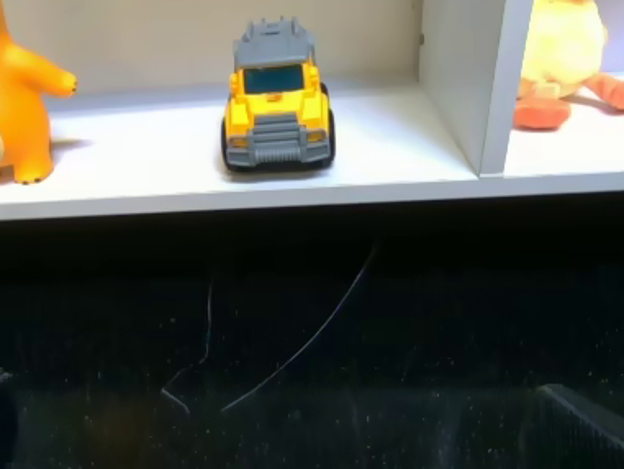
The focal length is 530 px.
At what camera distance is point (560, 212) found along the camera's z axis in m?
0.44

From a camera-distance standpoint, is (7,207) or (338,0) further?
(338,0)

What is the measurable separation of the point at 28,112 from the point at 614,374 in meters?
0.36

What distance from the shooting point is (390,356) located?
1.025ft

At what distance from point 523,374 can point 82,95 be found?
40.6cm

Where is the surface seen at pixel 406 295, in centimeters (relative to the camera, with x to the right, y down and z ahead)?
(6.1, 4.0, 35.7)

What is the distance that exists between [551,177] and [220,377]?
0.21 metres

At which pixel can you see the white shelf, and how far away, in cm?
(140, 181), 31.1 cm

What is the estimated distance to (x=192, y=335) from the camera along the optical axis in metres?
0.33

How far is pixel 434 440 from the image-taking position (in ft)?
0.87

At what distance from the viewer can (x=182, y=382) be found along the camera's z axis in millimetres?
295

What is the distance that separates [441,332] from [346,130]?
0.14m

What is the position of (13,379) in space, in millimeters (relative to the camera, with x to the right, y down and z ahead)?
(-180, 88, 297)

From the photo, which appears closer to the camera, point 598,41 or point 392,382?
point 392,382

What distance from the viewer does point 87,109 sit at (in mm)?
425

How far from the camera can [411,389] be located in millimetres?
292

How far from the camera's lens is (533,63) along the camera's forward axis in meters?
0.35

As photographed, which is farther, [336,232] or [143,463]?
[336,232]

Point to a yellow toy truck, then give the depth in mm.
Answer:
[279, 97], 285 mm
